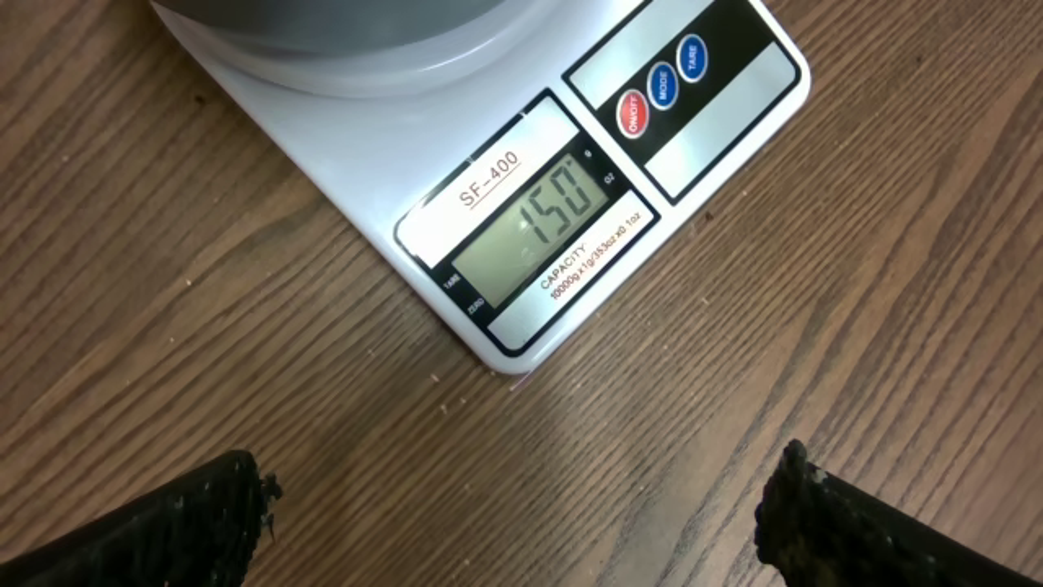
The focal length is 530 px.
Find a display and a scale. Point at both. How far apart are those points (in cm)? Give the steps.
Display: pixel (563, 201), depth ≈ 16.8 cm
Scale: pixel (519, 144), depth ≈ 16.6 cm
Difference in the image plane ≈ 2.2 cm
Depth difference = 16.8 - 16.6 = 0.2 cm
Total distance = √(difference in the image plane² + depth difference²) = √(2.2² + 0.2²) = 2.2 cm
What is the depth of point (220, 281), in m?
0.175
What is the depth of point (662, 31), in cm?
17.3
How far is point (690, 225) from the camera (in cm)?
19.0
